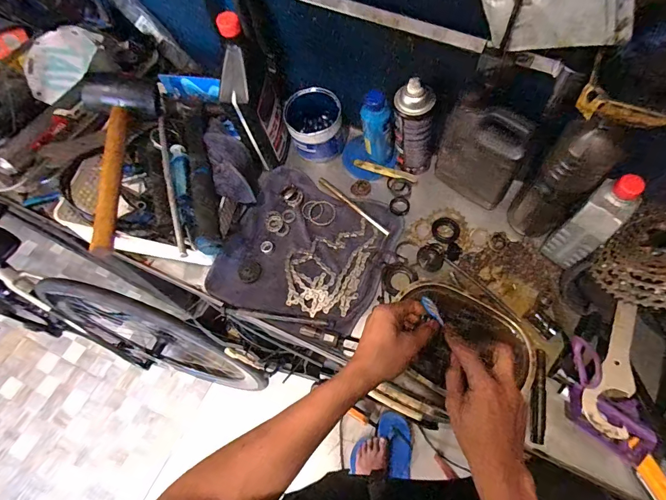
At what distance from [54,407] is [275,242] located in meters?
1.327

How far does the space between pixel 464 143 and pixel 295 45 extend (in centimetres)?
32.2

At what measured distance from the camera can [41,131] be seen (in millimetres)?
669

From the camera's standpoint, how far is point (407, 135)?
23.66 inches

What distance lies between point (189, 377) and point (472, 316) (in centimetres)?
124.9

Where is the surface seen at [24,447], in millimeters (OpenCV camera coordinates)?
(-1059, 683, 1411)

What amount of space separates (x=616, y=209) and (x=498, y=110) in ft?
0.674

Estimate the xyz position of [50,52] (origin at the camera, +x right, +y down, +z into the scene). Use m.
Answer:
(-0.519, -0.367, 0.751)

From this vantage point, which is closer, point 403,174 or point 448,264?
point 448,264

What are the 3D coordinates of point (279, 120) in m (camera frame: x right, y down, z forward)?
(-0.092, -0.230, 0.680)

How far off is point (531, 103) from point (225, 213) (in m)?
0.490

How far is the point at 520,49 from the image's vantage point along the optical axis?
0.430m

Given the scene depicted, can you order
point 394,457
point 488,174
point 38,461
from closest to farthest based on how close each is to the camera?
point 488,174 → point 394,457 → point 38,461

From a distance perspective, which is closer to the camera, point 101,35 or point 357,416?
point 101,35

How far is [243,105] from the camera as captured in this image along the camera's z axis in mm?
588

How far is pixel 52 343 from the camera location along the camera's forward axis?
1504 millimetres

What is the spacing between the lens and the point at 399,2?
0.481 metres

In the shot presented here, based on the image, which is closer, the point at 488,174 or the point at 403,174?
the point at 488,174

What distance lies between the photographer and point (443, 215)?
0.643m

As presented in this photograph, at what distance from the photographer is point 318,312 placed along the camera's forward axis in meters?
0.599

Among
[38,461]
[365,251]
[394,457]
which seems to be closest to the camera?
[365,251]

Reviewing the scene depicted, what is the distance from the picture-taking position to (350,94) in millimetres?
638

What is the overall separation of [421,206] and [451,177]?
2.88 inches
